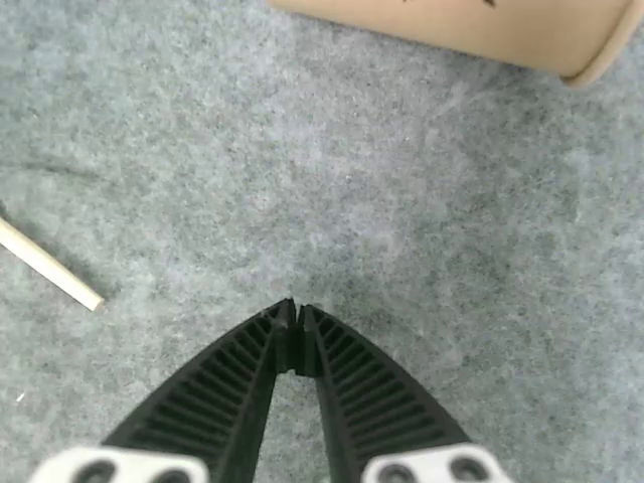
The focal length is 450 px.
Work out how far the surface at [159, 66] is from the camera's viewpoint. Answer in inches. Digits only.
5.6

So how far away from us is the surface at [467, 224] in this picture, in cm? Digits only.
13.6

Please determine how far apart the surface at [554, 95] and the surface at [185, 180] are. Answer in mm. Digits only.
116

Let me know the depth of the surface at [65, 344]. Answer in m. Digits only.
0.133

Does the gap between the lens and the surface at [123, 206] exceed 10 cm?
Yes.

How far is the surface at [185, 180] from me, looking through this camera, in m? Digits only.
0.138

